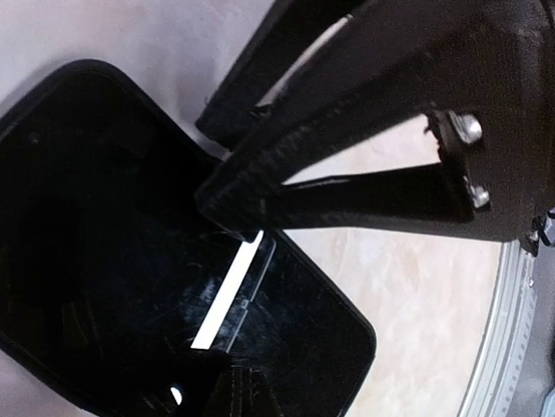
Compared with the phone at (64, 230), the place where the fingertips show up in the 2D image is lower.
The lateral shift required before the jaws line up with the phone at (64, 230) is 4 cm to the left.
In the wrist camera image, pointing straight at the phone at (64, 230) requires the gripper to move up.
